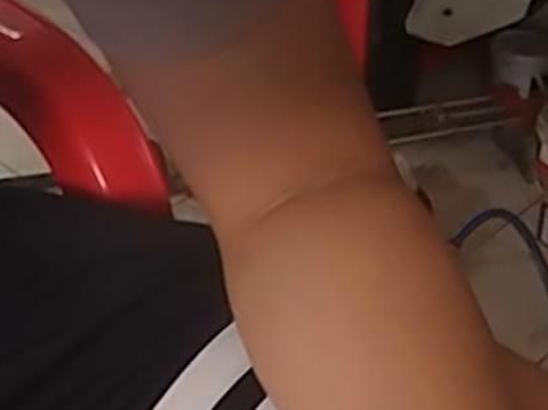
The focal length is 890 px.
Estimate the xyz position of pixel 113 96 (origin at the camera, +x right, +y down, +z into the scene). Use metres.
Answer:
(-0.086, -0.059, 0.493)

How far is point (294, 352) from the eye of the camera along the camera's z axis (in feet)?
0.98

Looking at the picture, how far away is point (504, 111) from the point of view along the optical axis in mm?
1405

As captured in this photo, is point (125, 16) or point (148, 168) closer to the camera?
point (125, 16)

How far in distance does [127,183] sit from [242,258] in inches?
6.53

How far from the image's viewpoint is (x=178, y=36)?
29.1 cm

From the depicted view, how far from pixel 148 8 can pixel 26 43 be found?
0.708 ft

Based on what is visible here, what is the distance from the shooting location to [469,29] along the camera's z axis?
3.927 feet

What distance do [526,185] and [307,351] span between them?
112.3 centimetres

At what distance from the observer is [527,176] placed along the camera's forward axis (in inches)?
53.41

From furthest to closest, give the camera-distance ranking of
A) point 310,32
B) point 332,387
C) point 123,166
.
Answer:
point 123,166 → point 310,32 → point 332,387

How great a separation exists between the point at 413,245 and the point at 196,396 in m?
0.11

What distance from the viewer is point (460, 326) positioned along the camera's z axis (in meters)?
0.29

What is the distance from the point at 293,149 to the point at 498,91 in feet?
3.87

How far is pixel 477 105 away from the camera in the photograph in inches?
56.91

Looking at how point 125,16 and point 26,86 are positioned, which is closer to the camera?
point 125,16

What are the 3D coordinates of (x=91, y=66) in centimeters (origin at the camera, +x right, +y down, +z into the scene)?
(-9.7, -7.4, 49.0)

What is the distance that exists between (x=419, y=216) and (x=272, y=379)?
3.13 inches

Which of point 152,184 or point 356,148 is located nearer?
point 356,148

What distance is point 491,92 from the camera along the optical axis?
56.38 inches

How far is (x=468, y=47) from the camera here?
1.48 metres

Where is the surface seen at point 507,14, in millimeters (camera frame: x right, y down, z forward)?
(308, -252, 1158)

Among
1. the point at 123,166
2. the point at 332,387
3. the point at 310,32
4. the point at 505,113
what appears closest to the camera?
the point at 332,387
